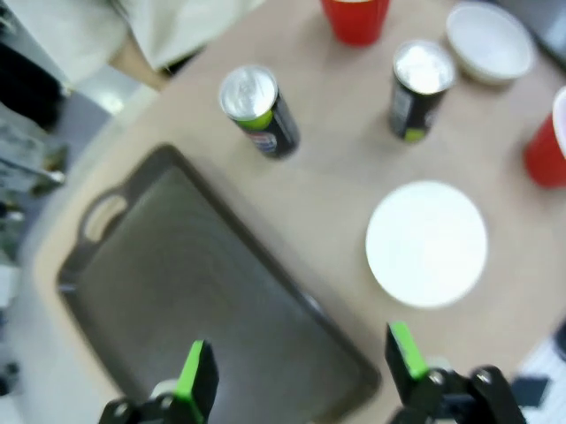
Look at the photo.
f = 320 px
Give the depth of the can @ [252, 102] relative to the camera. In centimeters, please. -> 25.2
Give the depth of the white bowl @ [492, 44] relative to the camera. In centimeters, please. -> 31.1
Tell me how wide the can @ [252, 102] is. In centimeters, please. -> 4.5
